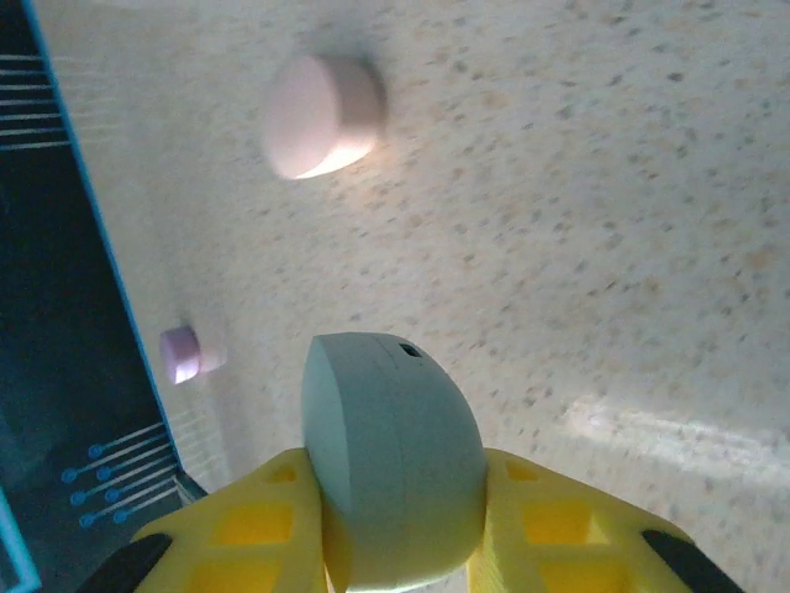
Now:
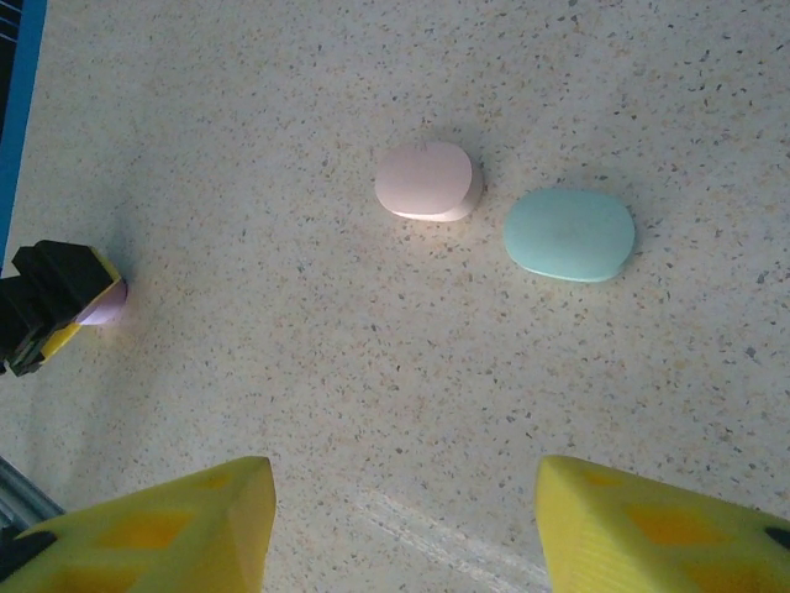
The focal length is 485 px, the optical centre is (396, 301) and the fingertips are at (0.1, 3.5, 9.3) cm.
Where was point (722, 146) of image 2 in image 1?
out of view
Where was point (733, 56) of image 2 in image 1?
out of view
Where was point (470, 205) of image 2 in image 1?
[367, 124]
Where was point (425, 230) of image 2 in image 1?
[352, 178]
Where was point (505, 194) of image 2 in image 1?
[409, 83]
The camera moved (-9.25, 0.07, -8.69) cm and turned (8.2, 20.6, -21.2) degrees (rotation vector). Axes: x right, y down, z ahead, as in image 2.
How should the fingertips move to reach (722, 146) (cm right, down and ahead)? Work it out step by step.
Match in image 1: out of view, so can't triangulate
Depth ≈ 21.2 cm
Right of the camera ≈ 14.5 cm
Down from the camera ≈ -6.9 cm
Offset = (right, down, depth) − fingertips = (14.5, -6.9, 21.2) − (0.1, 3.5, 9.3) = (14.4, -10.4, 11.9) cm
Between the fingers? no
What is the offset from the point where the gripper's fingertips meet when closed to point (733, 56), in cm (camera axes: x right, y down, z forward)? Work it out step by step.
Match in image 1: out of view, so can't triangulate
Depth ≈ 21.2 cm
Right of the camera ≈ 14.9 cm
Down from the camera ≈ -10.9 cm
Offset = (right, down, depth) − fingertips = (14.9, -10.9, 21.2) − (0.1, 3.5, 9.3) = (14.8, -14.4, 11.9) cm
Between the fingers? no
